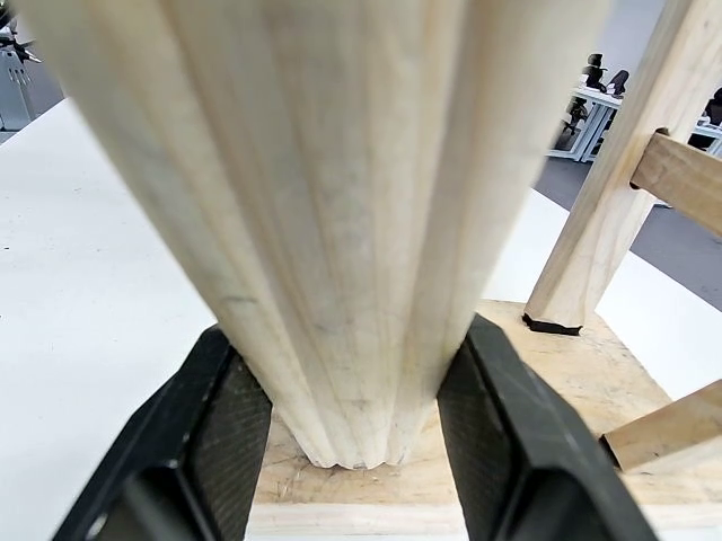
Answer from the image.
Does the point at (598, 169) lie beyond 9 centimeters of the camera? (Y/N)
Y
The point at (406, 346) — depth in cm? Round it.
6 centimeters
Is the point at (386, 473) nearer to the camera than the point at (614, 334), or the other way round?
the point at (386, 473)
What's the spatial distance between the point at (614, 334) and the point at (667, 120) in cm? Round it.
14 centimeters
Give me the direct distance from the point at (156, 161) to the point at (598, 169). Report lengths in cm. Round it.
22 centimeters
